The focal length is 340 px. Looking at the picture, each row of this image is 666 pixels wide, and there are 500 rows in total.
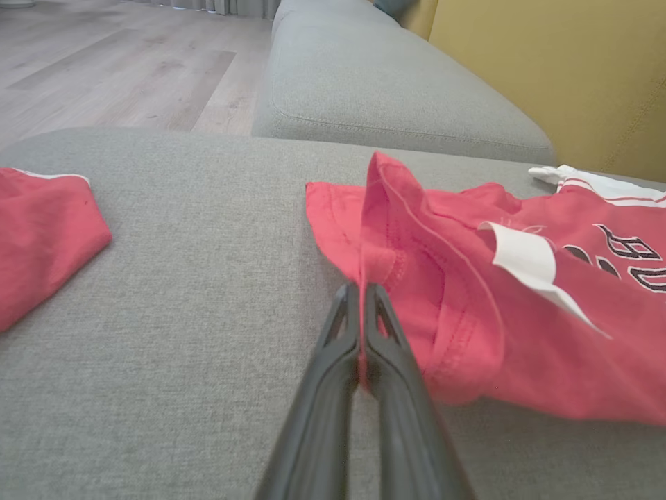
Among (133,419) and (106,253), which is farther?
(106,253)

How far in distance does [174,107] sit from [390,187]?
4.837 ft

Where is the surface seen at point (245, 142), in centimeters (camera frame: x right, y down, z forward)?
(-9.0, -11.2, 36.6)

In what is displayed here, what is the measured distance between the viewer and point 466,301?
111 millimetres

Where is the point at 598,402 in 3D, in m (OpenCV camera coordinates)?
(0.105, 0.060, 0.121)

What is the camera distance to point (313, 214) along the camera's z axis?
0.225 meters

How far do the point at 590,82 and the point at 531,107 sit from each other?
0.503 feet

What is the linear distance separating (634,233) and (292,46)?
818mm

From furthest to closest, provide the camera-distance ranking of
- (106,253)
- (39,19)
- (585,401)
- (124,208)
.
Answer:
(39,19) > (124,208) > (106,253) > (585,401)

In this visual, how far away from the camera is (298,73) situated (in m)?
0.643

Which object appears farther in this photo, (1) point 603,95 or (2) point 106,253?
(1) point 603,95

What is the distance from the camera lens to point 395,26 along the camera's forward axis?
135.5 cm

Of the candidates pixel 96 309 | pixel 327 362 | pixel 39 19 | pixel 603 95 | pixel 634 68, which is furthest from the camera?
pixel 39 19

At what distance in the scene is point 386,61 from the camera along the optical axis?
75.3 cm

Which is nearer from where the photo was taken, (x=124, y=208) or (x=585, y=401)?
(x=585, y=401)

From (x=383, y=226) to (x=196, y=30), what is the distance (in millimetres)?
2943

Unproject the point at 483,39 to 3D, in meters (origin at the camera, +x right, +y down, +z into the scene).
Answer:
(0.442, -0.622, 0.977)

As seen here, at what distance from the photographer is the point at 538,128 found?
0.653 meters

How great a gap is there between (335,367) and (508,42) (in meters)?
1.068

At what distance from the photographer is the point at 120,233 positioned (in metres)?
0.226

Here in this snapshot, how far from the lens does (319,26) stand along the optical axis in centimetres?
102.9

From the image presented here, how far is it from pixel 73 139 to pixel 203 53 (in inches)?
78.46

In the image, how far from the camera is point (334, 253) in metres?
0.185
